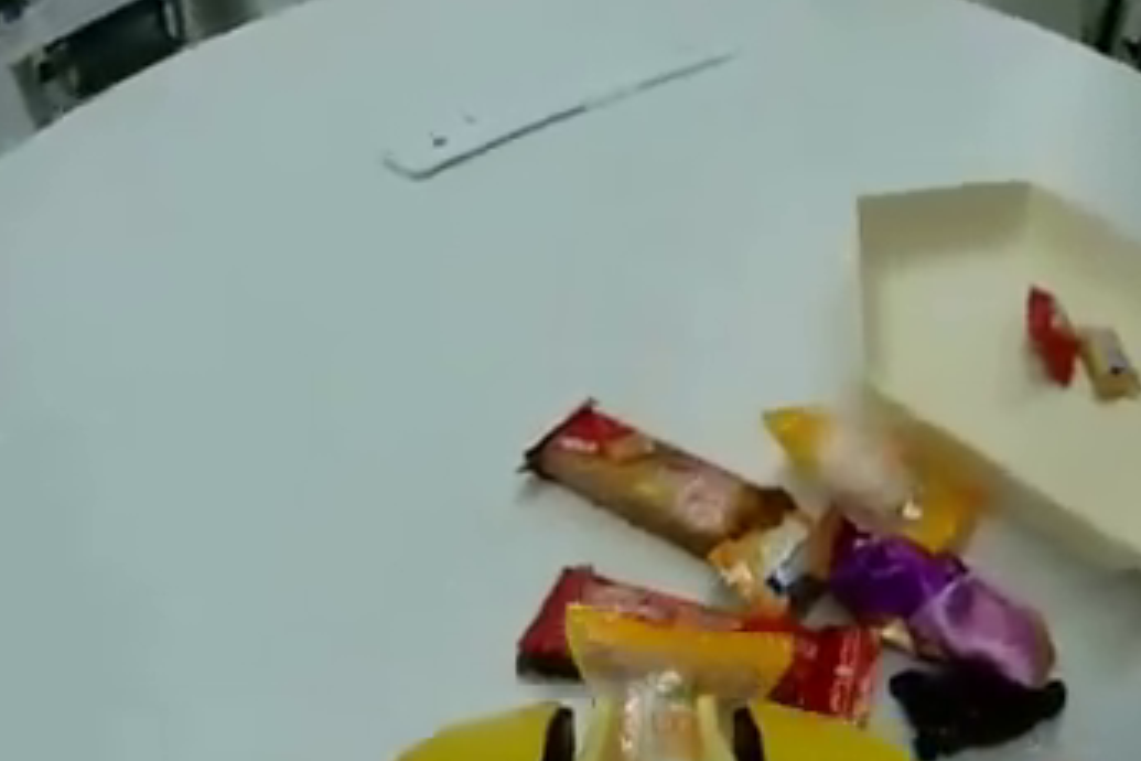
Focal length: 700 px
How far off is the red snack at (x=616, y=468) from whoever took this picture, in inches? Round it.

9

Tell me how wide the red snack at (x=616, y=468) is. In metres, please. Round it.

0.03

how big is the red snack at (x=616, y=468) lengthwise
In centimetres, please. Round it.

7

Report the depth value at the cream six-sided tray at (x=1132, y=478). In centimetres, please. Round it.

22

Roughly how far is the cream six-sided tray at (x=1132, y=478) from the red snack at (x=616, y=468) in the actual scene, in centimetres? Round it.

20

